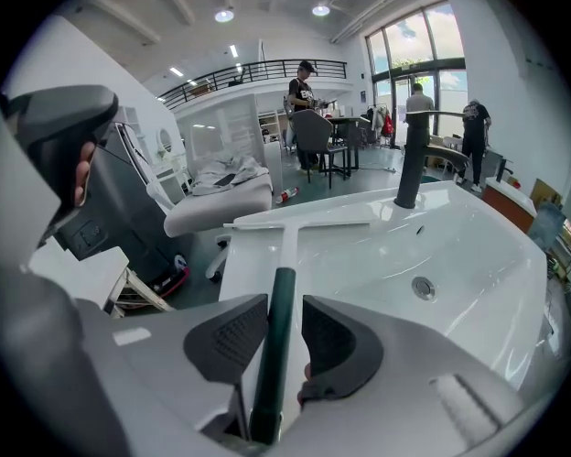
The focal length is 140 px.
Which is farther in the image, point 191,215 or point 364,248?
point 191,215

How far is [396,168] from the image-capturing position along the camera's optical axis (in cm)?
181.3

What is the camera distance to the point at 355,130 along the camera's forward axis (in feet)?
4.759

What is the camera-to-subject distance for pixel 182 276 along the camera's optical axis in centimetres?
67.5

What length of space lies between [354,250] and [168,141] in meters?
4.034

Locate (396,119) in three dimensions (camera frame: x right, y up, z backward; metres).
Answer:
(3.193, 3.126, -2.649)

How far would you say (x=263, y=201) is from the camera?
17.83 inches

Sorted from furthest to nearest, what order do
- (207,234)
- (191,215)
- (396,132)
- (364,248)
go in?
(396,132) → (207,234) → (191,215) → (364,248)

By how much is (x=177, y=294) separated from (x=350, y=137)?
2.221 meters

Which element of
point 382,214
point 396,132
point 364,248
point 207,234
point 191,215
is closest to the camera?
point 364,248

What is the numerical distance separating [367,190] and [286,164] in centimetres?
186.4

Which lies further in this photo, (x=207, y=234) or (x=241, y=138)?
(x=207, y=234)

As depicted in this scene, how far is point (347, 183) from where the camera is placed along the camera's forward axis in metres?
1.531

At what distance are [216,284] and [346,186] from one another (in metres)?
1.550

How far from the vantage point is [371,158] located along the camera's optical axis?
7.912 feet

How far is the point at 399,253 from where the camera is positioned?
0.163 m

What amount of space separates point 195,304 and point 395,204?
911 mm

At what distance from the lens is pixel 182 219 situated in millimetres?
434

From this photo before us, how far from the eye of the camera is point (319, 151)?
1.233 m

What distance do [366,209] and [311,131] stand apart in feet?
4.072

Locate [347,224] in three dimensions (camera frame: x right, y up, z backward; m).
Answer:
(0.100, 0.006, -0.211)

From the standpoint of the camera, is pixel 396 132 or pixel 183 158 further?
pixel 396 132

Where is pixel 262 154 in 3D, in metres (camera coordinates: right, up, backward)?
(-0.119, 0.379, -0.646)
